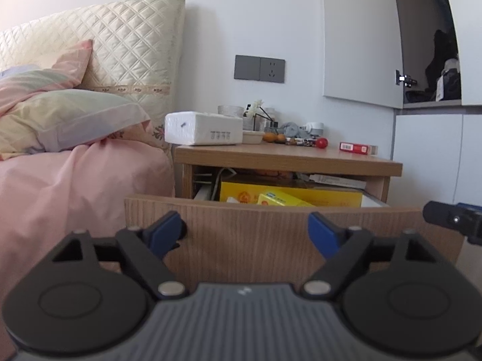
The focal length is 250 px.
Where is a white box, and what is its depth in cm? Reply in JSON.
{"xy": [184, 127], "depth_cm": 42.2}
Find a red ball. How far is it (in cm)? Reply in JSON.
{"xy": [321, 142], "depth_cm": 61.8}
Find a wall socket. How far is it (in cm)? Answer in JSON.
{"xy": [249, 66], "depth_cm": 80.2}
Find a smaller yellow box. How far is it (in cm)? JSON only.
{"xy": [267, 198], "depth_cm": 34.8}
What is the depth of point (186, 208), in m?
0.199
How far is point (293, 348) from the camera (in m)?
0.039
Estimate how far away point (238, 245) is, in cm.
20.4
